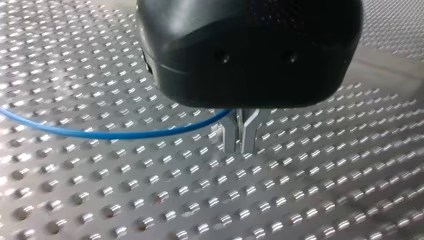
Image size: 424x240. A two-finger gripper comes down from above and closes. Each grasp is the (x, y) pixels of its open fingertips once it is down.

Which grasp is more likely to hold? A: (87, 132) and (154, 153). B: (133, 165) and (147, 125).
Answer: B

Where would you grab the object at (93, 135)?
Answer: [[120, 158], [138, 129]]

